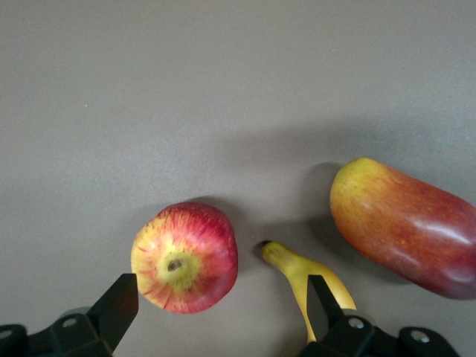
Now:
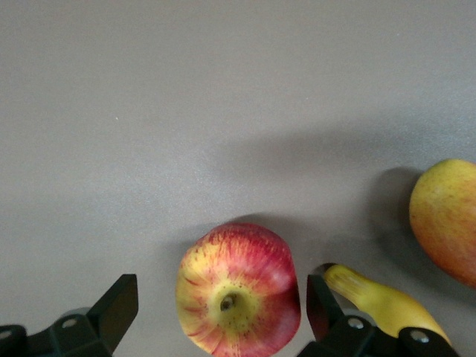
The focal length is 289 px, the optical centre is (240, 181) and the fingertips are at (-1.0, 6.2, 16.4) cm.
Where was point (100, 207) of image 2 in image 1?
[68, 185]
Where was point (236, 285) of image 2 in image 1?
[180, 250]
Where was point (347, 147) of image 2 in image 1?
[287, 144]
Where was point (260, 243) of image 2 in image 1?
[199, 215]
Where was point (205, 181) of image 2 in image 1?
[164, 166]
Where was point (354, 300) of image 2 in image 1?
[283, 271]
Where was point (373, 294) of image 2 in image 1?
[298, 265]
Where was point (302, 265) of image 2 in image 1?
[245, 242]
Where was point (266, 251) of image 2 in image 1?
[203, 221]
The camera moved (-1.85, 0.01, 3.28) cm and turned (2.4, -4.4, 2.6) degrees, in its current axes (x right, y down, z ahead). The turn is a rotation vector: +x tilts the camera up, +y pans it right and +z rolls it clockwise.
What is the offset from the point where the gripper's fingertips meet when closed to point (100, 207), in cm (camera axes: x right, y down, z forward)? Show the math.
Same point in image 1: (68, 185)
Lens distortion: small
With the camera's turn undone = (68, 185) rotated by (-2.4, 4.4, -2.6) degrees = (97, 204)
Shift in x = 97 − 100 = -3 px, too small to triangulate
Depth ≈ 21.6 cm
Right of the camera = (x − centre x) × depth / focal length = (100 − 240) × 21.6 / 289 = -10.5 cm
Down from the camera = (y − centre y) × depth / focal length = (207 − 181) × 21.6 / 289 = 1.9 cm
From the fingertips = (right, down, depth) − fingertips = (-10.5, 1.9, 21.6) − (-1.0, 6.2, 16.4) = (-9.5, -4.3, 5.2) cm
Would closing now pinch that exact spot? no
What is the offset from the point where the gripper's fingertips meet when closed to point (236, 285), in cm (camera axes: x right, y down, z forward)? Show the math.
Same point in image 1: (180, 250)
Lens distortion: small
With the camera's turn undone = (180, 250) rotated by (-2.4, 4.4, -2.6) degrees = (206, 264)
Shift in x = 206 − 236 = -30 px
Pixels from centre = 206 − 240 = -34 px
Depth = (focal length × move right − pixels from centre × move ahead) / shift = (289 × (-1.85) − (-34) × 3.28) / (-30) = (-534.65 − (-111.52)) / (-30) = -423.13 / (-30) = 14.1 cm
Right of the camera = (x − centre x) × depth / focal length = (236 − 240) × 14.1 / 289 = -0.2 cm
Down from the camera = (y − centre y) × depth / focal length = (285 − 181) × 14.1 / 289 = 5.1 cm
From the fingertips = (right, down, depth) − fingertips = (-0.2, 5.1, 14.1) − (-1.0, 6.2, 16.4) = (0.8, -1.1, -2.3) cm
Would closing now pinch that exact spot? maybe
